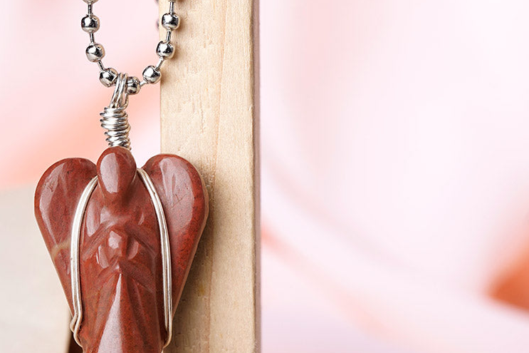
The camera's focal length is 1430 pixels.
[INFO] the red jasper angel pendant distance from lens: 19 centimetres.
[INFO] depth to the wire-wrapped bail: 20 centimetres.
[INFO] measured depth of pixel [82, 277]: 19 centimetres.
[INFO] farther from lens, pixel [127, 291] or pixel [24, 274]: Pixel [24, 274].
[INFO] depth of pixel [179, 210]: 19 centimetres.
